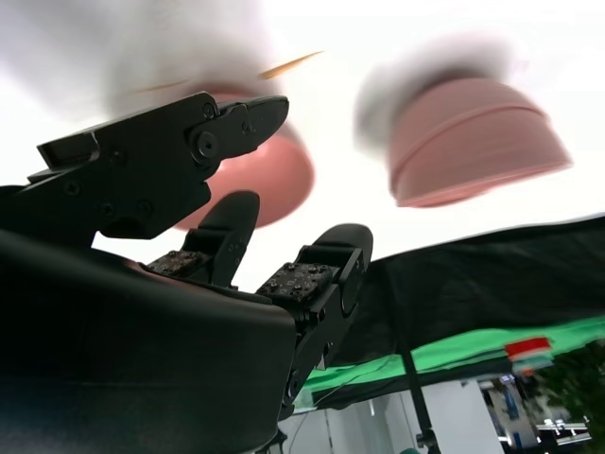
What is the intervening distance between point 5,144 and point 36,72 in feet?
0.215

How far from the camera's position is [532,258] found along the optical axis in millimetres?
914

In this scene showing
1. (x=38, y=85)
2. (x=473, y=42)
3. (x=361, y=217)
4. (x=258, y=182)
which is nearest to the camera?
(x=38, y=85)

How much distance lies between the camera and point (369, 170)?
1.217 feet

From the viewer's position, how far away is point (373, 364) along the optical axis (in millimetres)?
879

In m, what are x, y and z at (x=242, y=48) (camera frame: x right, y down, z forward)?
(-0.038, -0.110, 0.225)

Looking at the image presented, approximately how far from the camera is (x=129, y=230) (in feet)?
0.294

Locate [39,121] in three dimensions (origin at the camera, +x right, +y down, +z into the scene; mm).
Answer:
(-168, -68, 233)

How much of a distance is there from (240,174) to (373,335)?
683mm

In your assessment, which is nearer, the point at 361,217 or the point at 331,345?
the point at 331,345

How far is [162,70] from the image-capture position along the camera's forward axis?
225mm

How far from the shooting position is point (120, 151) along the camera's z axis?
8.0 centimetres

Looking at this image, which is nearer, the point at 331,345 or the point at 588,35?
the point at 331,345

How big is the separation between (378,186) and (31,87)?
1.002ft

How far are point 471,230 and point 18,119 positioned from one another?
1.841 ft

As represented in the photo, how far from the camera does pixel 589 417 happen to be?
3.350 metres

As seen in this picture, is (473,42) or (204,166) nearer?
(204,166)

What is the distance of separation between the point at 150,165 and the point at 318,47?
0.186m

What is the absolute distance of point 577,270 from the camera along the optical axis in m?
0.889

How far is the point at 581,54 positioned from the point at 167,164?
1.178 feet

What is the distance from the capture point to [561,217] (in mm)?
596

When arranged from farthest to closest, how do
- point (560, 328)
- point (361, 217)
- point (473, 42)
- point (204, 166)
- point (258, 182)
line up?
1. point (560, 328)
2. point (361, 217)
3. point (258, 182)
4. point (473, 42)
5. point (204, 166)

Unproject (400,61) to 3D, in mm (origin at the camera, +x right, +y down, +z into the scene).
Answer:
(68, -120, 265)
